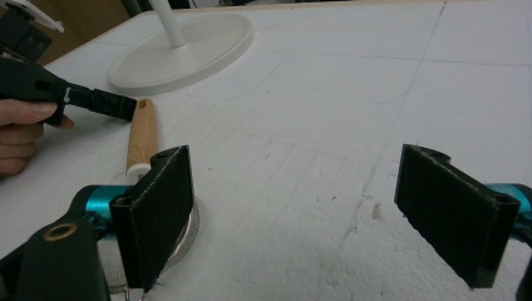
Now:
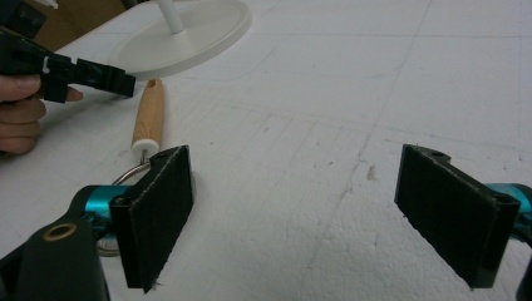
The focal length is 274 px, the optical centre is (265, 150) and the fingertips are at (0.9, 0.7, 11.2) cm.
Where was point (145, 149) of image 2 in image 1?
[140, 174]
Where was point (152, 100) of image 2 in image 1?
[145, 122]
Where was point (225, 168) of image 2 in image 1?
[223, 198]
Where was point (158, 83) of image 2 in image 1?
[149, 104]
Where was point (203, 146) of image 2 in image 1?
[202, 171]
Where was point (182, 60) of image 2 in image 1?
[183, 77]
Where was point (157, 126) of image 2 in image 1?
[152, 149]
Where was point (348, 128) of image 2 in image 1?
[352, 159]
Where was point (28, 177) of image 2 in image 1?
[18, 199]
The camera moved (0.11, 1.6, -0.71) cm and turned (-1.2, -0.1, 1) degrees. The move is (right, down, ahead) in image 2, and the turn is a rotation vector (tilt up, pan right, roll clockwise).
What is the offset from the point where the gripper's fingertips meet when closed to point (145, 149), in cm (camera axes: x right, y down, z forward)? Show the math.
Match in image 1: (140, 174)
Lens distortion: small
With the camera's turn undone = (140, 174) rotated by (1.2, 0.1, -1) degrees = (141, 170)
Parallax in y = 170 − 149 = 21 px
Pixels from centre = 170 − 150 = 20 px
Depth = (focal length × move down − pixels from centre × move ahead) / parallax = (274 × 1.6 − 20 × (-0.71)) / 21 = (438.4 − (-14.2)) / 21 = 452.6 / 21 = 21.6 cm
Right of the camera = (x − centre x) × depth / focal length = (145 − 265) × 21.6 / 274 = -9.5 cm
Down from the camera = (y − centre y) × depth / focal length = (149 − 150) × 21.6 / 274 = -0.1 cm
From the fingertips = (right, down, depth) − fingertips = (-9.5, -0.1, 21.6) − (0.9, 0.7, 11.2) = (-10.4, -0.8, 10.4) cm
Would the fingertips close on that exact spot? no
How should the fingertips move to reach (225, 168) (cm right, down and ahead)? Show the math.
Match in image 1: (223, 198)
Lens distortion: small
With the camera's turn undone = (223, 198) rotated by (1.2, 0.1, -1) degrees = (224, 193)
Parallax in y = 193 − 168 = 25 px
Pixels from centre = 193 − 150 = 43 px
Depth = (focal length × move down − pixels from centre × move ahead) / parallax = (274 × 1.6 − 43 × (-0.71)) / 25 = (438.4 − (-30.53)) / 25 = 468.93 / 25 = 18.8 cm
Right of the camera = (x − centre x) × depth / focal length = (225 − 265) × 18.8 / 274 = -2.7 cm
Down from the camera = (y − centre y) × depth / focal length = (168 − 150) × 18.8 / 274 = 1.2 cm
From the fingertips = (right, down, depth) − fingertips = (-2.7, 1.2, 18.8) − (0.9, 0.7, 11.2) = (-3.6, 0.5, 7.6) cm
Would the fingertips close on that exact spot? no
